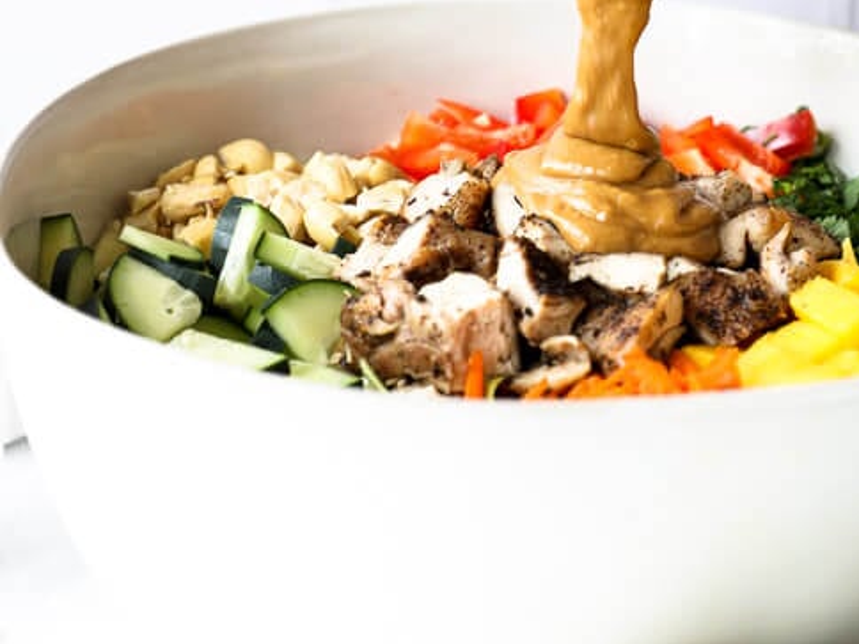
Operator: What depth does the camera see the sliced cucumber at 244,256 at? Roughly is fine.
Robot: 686 millimetres
